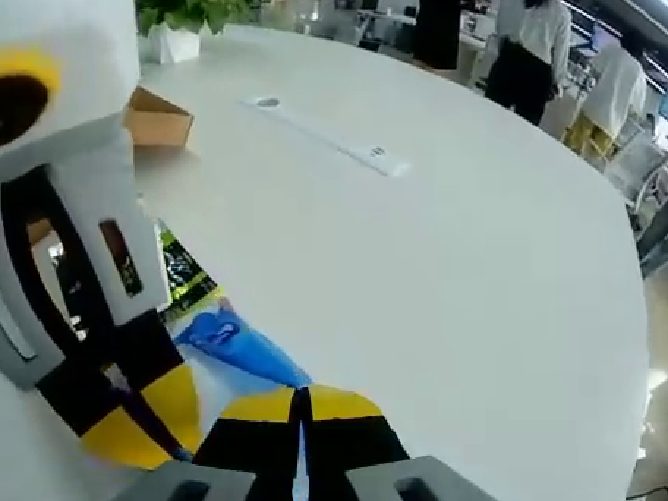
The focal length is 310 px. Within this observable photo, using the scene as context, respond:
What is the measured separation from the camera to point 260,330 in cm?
20.7

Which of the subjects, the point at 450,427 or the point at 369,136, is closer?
the point at 450,427

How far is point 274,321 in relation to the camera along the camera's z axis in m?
0.214

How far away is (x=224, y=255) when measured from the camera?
9.70 inches

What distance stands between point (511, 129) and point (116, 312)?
29.58 inches

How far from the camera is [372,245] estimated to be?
0.908 ft

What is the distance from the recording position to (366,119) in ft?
1.506

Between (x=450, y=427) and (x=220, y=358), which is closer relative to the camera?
(x=220, y=358)

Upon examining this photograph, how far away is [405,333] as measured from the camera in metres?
0.222

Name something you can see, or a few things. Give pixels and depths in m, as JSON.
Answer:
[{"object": "cardboard box", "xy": [154, 119], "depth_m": 0.266}, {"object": "potted plant", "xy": [179, 5], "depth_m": 0.480}, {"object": "blue soft pack", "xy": [232, 340], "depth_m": 0.142}, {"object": "white table", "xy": [444, 271], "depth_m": 0.269}]

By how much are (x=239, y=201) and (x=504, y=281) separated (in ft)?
0.902

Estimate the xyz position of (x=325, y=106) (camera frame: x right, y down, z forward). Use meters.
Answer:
(-0.009, -0.240, 0.476)

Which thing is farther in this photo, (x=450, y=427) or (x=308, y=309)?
(x=308, y=309)

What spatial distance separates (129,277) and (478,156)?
1.616ft

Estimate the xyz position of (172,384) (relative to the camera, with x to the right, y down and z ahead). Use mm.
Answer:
(-56, 48, 92)

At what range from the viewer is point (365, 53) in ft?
2.725

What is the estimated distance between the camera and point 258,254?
0.253 metres

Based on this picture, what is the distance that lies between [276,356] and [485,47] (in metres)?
3.099
